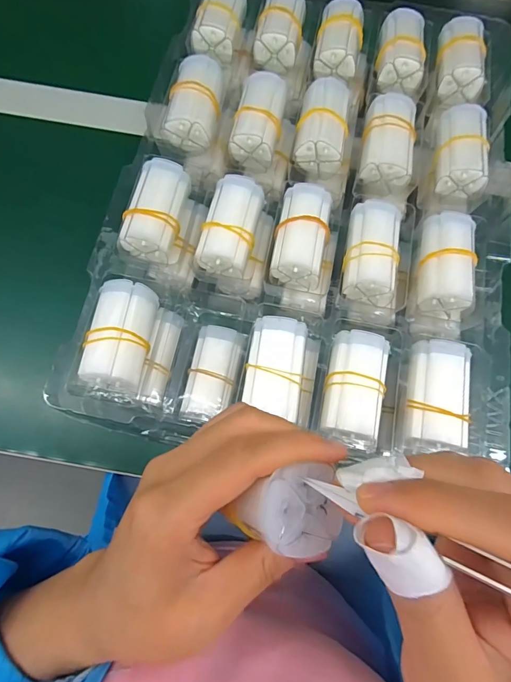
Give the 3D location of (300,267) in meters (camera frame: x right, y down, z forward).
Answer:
(0.030, -0.050, 0.260)

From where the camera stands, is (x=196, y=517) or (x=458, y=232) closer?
(x=196, y=517)

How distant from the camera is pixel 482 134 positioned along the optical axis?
287 millimetres

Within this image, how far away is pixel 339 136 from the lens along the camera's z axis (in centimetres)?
28.6

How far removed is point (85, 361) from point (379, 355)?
7.13 inches

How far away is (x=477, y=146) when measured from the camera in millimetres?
277

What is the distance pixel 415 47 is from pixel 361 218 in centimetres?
16.7

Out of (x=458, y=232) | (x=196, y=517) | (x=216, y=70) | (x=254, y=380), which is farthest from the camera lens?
(x=216, y=70)

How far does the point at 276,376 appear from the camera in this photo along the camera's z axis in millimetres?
237

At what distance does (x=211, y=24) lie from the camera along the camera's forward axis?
0.32m

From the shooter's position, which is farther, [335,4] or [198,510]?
[335,4]

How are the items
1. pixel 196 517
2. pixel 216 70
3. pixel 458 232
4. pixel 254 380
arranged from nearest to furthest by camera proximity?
pixel 196 517 → pixel 254 380 → pixel 458 232 → pixel 216 70

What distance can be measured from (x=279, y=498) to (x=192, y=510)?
0.03 meters

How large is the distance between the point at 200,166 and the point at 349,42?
16.2 cm

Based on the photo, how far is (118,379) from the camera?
231 millimetres

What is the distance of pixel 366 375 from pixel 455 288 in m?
0.09

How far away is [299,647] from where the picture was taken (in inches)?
7.35

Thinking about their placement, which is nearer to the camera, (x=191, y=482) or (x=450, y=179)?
(x=191, y=482)

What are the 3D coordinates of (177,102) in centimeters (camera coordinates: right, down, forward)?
(-5.8, -17.9, 29.0)

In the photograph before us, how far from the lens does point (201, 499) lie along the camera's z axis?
0.469ft

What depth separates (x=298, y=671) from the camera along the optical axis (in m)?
0.17

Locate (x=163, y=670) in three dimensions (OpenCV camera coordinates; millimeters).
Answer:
(-41, 147, 171)
